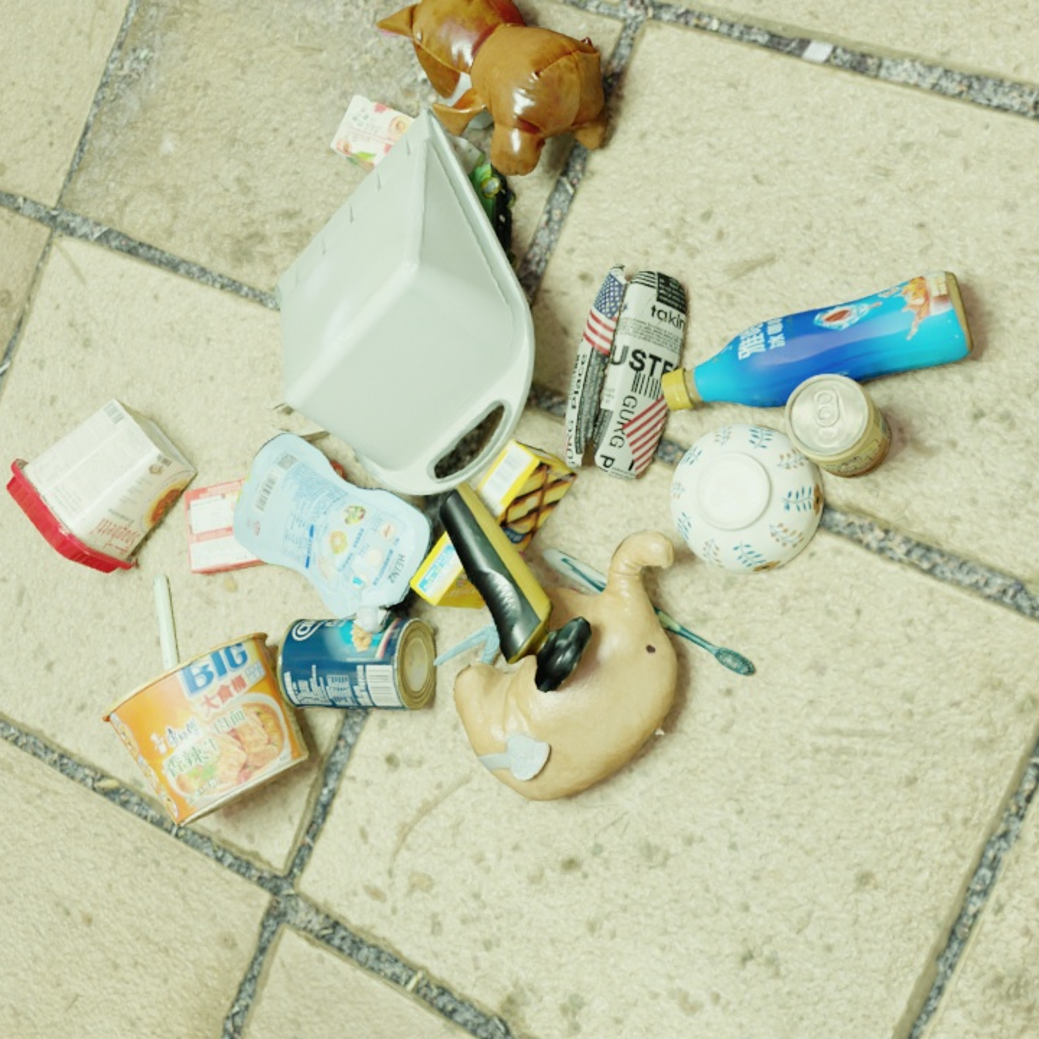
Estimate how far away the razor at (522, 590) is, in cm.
96.2
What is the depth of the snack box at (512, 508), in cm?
103.6
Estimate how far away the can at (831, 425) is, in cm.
92.3
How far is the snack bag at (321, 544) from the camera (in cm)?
107.3
